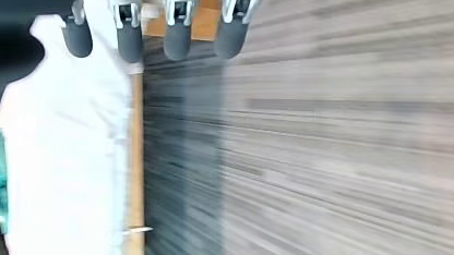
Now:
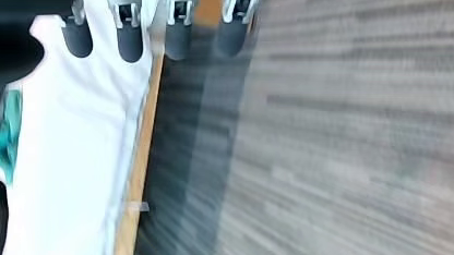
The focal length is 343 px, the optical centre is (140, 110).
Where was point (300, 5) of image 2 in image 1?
[261, 11]
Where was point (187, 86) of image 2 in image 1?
[168, 98]
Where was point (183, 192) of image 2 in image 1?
[182, 204]
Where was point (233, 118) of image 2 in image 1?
[217, 125]
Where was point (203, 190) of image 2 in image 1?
[201, 200]
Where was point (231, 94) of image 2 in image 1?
[212, 102]
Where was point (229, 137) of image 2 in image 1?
[217, 145]
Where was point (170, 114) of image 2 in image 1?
[157, 130]
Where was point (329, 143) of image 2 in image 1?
[312, 142]
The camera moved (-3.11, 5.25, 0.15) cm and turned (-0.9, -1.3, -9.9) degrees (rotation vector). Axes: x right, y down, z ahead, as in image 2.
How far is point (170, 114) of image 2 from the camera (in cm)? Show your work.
In image 1: (157, 130)
Lens distortion: small
Without the rotation = (157, 130) rotated by (0.9, 1.3, 9.9) degrees = (162, 128)
Disparity in y = 128 - 114 = 14 px
Pixels from centre = 128 - 110 = 18 px
Depth = (focal length · move down - pixels from centre · move ahead) / disparity = (343 · 5.25 - 18 · 0.15) / 14 = (1800.75 - 2.7) / 14 = 1798.05 / 14 = 128.4 cm
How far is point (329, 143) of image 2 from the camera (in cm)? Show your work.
In image 1: (312, 142)
Lens distortion: small
Without the rotation = (312, 142) rotated by (0.9, 1.3, 9.9) degrees = (314, 167)
Disparity in y = 167 - 143 = 24 px
Pixels from centre = 167 - 110 = 57 px
Depth = (focal length · move down - pixels from centre · move ahead) / disparity = (343 · 5.25 - 57 · 0.15) / 24 = (1800.75 - 8.55) / 24 = 1792.2 / 24 = 74.7 cm
